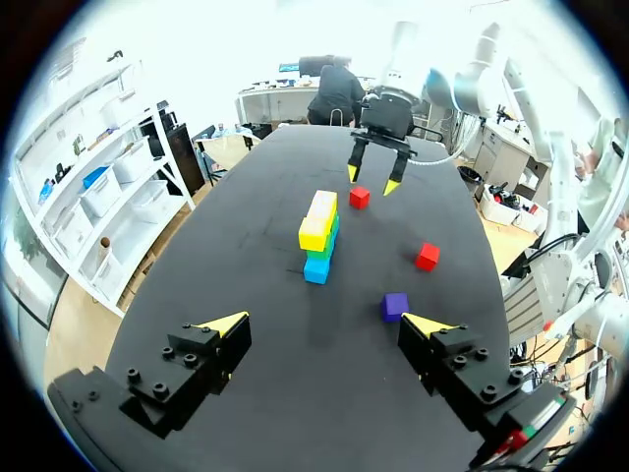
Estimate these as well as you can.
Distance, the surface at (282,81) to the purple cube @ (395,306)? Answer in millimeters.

approx. 2968 mm

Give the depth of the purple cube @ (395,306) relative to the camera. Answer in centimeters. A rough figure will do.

approx. 25 cm

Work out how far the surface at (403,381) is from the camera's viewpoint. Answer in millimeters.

approx. 204 mm

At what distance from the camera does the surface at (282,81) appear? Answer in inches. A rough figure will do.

approx. 84 in

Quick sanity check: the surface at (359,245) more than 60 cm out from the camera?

no

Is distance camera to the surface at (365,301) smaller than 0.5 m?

yes

